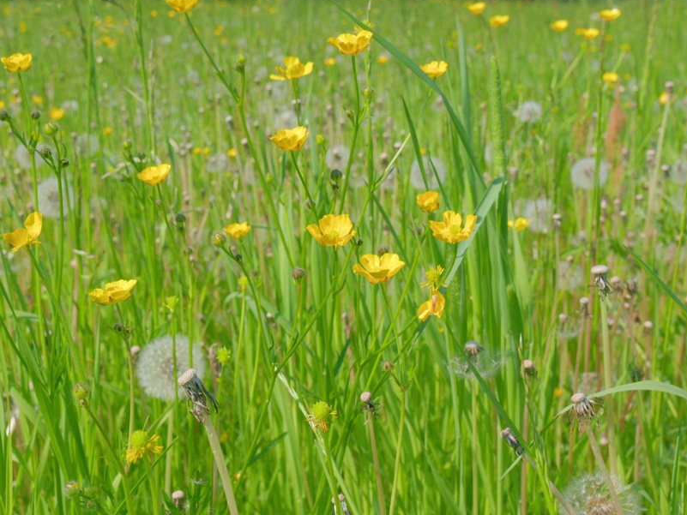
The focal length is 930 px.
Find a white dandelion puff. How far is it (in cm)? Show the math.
Location: (168, 366)
Opposite edges: (141, 386), (199, 343)
Apparent span = sqrt((199 - 141)**2 + (386 - 343)**2) = 72 px
True span ~ 4.3 cm
Depth = focal length * true span / apparent span = 930 * 4.3 / 72 = 55.5 cm
